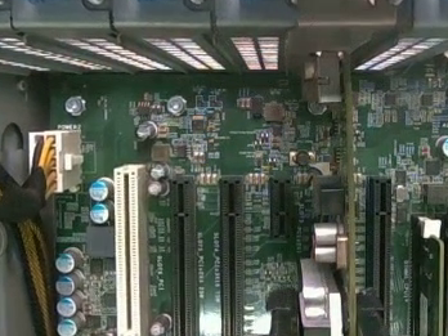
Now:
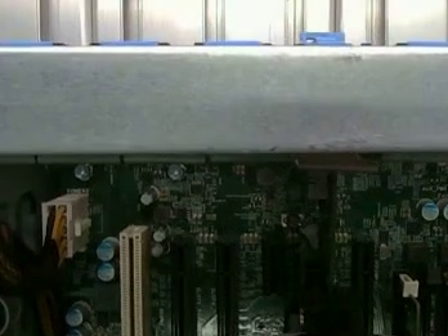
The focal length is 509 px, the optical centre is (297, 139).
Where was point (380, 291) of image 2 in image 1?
[397, 236]
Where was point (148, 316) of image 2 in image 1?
[146, 263]
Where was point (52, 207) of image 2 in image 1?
[40, 137]
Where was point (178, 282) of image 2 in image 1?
[178, 226]
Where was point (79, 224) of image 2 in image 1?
[69, 157]
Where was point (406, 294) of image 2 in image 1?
[426, 234]
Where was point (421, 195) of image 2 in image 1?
[441, 131]
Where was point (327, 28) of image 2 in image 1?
out of view
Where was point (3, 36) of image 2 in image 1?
out of view
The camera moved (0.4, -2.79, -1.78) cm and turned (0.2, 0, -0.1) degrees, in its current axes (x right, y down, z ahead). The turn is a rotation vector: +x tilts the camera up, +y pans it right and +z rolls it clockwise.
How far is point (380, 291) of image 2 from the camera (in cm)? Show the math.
Match in image 1: (397, 236)
Lens distortion: small
Corrected for the turn = (397, 236) rotated by (-0.2, 0, 0.1) degrees = (397, 238)
Parallax in y = 238 − 291 = -53 px
Pixels from centre = 238 − 139 = 99 px
Depth = (focal length × move down − pixels from centre × move ahead) / parallax = (509 × (-2.79) − 99 × (-1.78)) / (-53) = (-1420.11 − (-176.22)) / (-53) = -1243.89 / (-53) = 23.5 cm
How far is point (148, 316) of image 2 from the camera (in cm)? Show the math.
Match in image 1: (146, 263)
Lens distortion: small
Corrected for the turn = (146, 263) rotated by (-0.2, 0, 0.1) degrees = (146, 265)
Parallax in y = 265 − 316 = -51 px
Pixels from centre = 265 − 139 = 126 px
Depth = (focal length × move down − pixels from centre × move ahead) / parallax = (509 × (-2.79) − 126 × (-1.78)) / (-51) = (-1420.11 − (-224.28)) / (-51) = -1195.83 / (-51) = 23.4 cm
